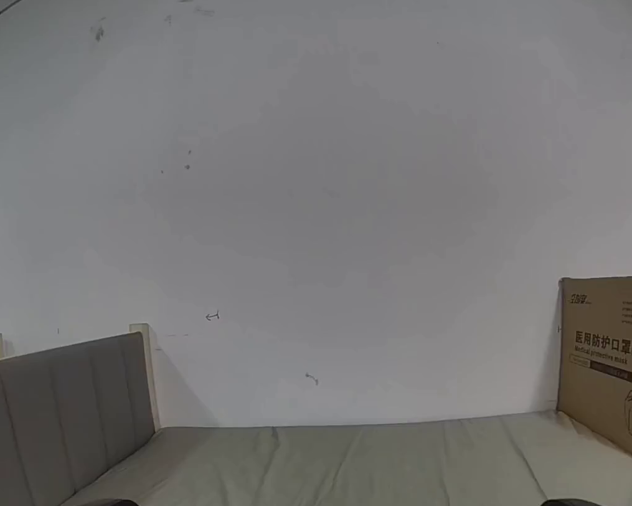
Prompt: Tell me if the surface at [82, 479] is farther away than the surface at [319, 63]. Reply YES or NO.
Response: NO

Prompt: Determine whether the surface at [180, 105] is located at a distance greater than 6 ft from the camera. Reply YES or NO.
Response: NO

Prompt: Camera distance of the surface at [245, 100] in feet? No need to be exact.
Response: roughly 4 ft

